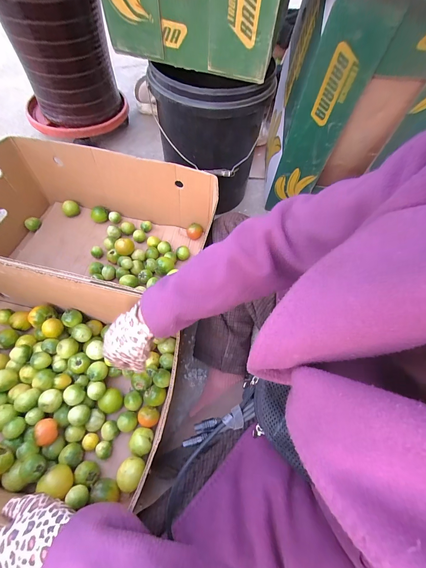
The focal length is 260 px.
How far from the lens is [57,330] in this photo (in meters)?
0.535

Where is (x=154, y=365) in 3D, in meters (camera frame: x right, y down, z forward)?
(-0.122, 0.168, 0.535)

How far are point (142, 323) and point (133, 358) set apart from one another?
0.068 meters

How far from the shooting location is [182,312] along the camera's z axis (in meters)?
0.338

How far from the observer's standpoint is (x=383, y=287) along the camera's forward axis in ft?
0.458

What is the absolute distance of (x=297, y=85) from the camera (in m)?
0.579

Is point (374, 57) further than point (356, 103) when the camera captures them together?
No

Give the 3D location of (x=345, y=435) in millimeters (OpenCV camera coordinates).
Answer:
(74, 84, 144)

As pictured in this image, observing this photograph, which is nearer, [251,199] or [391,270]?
[391,270]

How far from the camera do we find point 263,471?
1.183 ft

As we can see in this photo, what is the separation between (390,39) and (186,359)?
29.07 inches

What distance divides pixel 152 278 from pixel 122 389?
26.3 cm

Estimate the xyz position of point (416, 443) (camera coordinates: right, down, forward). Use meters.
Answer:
(0.089, 0.069, 0.113)

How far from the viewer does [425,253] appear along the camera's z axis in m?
0.138

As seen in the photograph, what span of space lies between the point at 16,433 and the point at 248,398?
0.427m

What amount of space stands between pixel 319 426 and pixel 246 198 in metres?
0.827

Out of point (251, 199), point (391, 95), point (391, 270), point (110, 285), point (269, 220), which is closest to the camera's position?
point (391, 270)

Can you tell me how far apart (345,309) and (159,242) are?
0.621 m

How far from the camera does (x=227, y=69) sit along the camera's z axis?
56.3 cm

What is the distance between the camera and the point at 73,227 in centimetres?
73.5

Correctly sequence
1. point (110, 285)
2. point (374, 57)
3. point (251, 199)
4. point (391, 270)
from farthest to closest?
point (251, 199) → point (374, 57) → point (110, 285) → point (391, 270)

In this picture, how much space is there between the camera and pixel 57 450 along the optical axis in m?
0.461

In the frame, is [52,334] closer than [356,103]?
Yes
